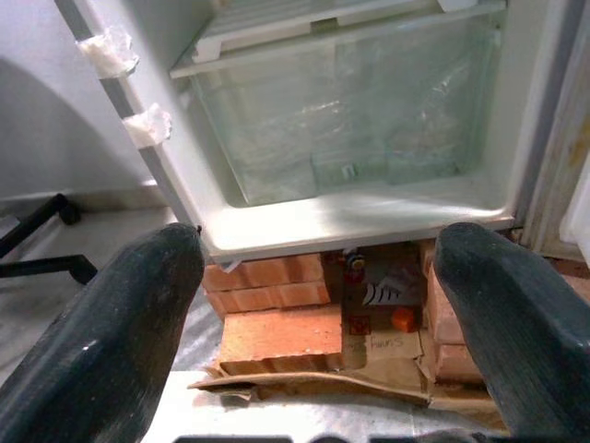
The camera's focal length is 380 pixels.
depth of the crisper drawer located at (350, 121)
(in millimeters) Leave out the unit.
491
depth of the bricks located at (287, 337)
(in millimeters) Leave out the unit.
617
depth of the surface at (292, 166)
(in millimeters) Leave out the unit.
542
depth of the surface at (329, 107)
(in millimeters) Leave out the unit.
478
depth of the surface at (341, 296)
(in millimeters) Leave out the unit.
659
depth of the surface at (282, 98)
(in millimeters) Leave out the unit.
469
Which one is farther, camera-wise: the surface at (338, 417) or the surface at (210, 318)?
surface at (210, 318)
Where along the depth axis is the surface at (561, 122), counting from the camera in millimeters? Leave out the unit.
339
